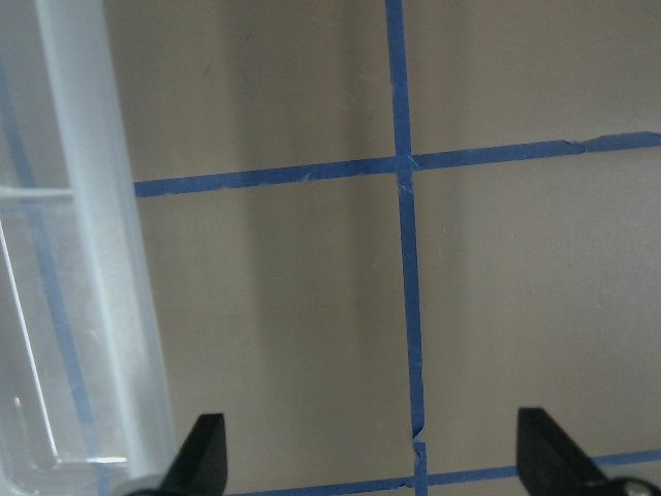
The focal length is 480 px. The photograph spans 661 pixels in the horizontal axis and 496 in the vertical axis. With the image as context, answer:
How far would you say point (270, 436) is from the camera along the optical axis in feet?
1.155

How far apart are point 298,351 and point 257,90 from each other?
175 mm

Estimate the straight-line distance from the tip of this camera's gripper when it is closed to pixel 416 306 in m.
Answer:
0.176

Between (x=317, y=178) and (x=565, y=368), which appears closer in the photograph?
(x=317, y=178)

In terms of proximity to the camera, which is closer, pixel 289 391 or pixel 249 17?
pixel 249 17

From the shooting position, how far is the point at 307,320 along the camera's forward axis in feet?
1.082

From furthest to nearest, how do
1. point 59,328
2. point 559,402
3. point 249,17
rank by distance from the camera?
1. point 559,402
2. point 59,328
3. point 249,17

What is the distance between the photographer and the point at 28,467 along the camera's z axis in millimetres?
353

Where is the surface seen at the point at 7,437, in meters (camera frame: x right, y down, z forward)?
(-0.236, 0.138, 0.346)

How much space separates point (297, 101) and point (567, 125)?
0.556ft

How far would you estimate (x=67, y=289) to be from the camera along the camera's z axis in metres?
0.319

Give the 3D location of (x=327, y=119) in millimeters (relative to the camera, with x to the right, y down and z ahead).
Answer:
(-3, -79, 296)

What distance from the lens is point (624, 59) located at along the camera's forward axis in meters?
0.292

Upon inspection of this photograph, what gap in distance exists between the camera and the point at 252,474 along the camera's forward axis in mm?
360

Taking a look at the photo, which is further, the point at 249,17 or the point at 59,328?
the point at 59,328

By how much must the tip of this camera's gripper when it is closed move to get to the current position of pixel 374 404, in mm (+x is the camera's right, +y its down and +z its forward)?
(18, 56, 188)

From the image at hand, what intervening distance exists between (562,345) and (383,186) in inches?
6.78

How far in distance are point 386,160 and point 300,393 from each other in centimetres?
17.4

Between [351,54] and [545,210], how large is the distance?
160 mm

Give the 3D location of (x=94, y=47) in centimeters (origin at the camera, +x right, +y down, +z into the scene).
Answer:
(-14.0, -11.8, 28.2)

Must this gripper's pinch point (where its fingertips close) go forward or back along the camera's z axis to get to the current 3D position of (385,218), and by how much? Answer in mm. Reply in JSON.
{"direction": "forward", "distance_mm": 153}

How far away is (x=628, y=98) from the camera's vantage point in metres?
0.298

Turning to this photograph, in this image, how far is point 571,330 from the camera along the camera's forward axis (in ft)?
1.106

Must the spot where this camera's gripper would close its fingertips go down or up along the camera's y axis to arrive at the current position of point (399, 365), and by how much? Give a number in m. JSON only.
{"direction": "down", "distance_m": 0.025}

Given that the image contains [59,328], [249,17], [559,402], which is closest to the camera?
[249,17]

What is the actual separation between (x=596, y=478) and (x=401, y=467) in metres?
0.277

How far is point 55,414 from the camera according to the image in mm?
342
